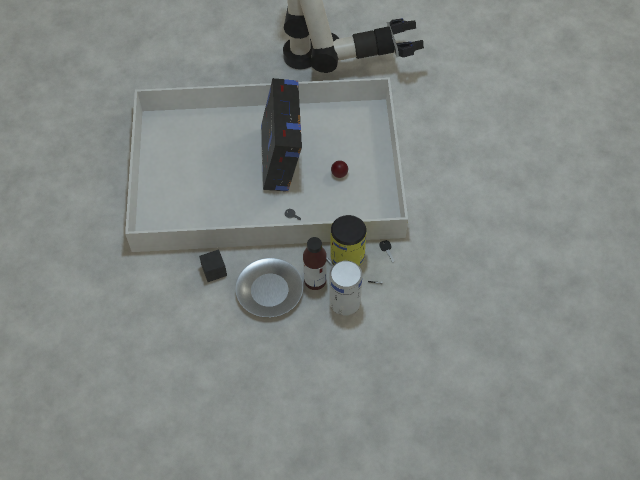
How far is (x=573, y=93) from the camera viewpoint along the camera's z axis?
2.195 m

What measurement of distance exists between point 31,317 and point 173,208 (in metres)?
0.386

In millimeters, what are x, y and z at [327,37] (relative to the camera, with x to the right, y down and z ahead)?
(18, -472, 2101)

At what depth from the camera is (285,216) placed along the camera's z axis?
2008mm

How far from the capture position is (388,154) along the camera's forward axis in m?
2.097

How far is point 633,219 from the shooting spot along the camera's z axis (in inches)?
78.79

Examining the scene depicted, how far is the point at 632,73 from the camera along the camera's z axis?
2227 millimetres

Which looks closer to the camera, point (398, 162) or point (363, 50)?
point (398, 162)

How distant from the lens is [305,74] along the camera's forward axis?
2233mm

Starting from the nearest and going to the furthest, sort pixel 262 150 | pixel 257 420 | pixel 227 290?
1. pixel 257 420
2. pixel 227 290
3. pixel 262 150

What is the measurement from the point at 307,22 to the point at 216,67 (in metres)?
0.294

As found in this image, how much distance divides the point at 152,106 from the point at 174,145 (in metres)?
0.122

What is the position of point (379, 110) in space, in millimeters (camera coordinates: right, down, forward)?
(143, -312, 2167)

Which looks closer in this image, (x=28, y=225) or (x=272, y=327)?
(x=272, y=327)

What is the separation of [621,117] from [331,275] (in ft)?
2.843

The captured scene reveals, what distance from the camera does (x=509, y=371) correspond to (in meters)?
1.812

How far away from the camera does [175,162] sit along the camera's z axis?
82.25 inches
